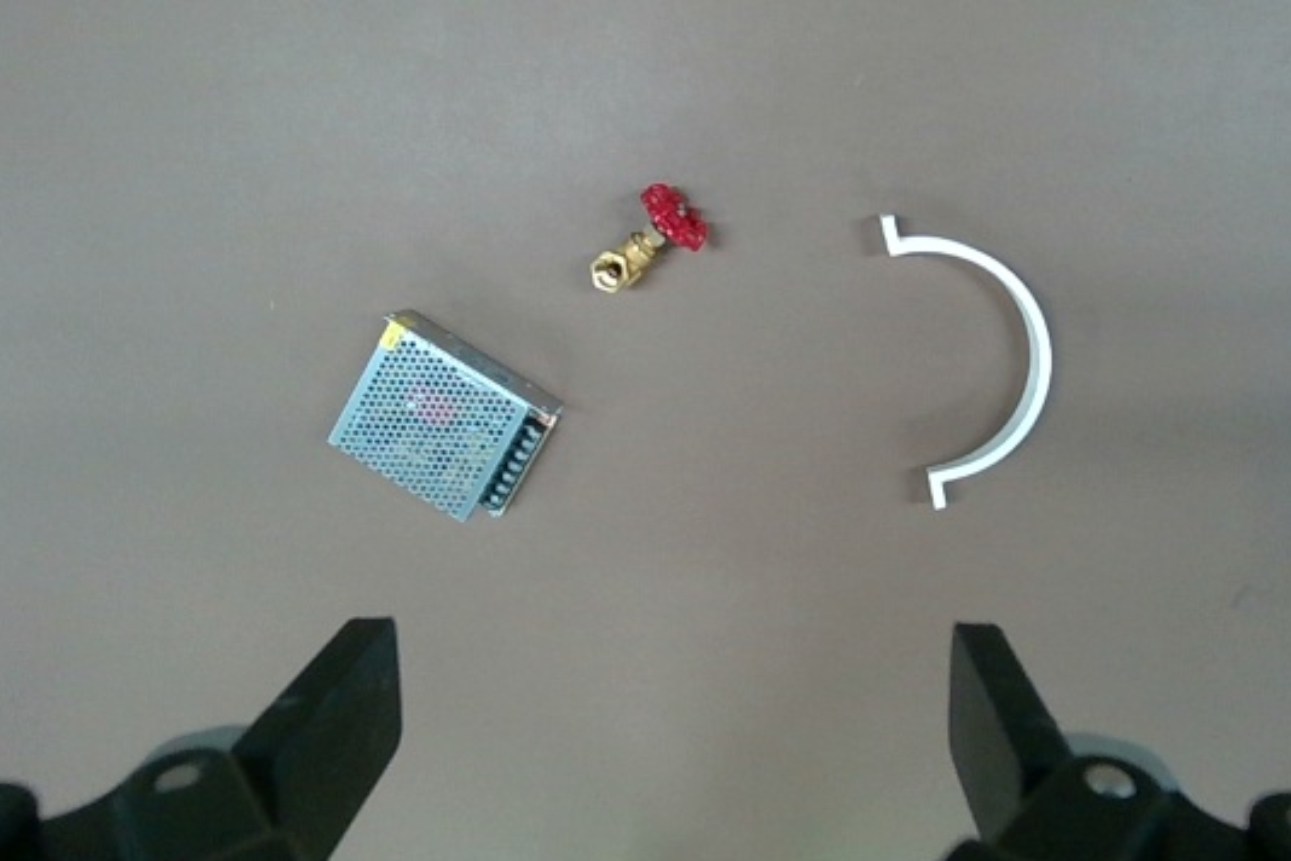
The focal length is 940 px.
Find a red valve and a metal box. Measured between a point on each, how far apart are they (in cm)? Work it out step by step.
Red valve: pixel (680, 223), depth ≈ 59.0 cm
Metal box: pixel (438, 417), depth ≈ 63.3 cm
Gap across the image ≈ 20.9 cm
Depth gap = 63.3 - 59.0 = 4.3 cm
Distance = √(gap across the image² + depth gap²) = √(20.9² + 4.3²) = 21.3 cm
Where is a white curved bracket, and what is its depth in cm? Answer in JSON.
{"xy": [1040, 347], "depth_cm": 60.1}
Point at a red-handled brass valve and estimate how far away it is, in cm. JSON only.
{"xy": [620, 267], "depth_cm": 62.3}
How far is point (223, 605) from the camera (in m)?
0.703
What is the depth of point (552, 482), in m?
0.667
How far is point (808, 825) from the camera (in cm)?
69.4
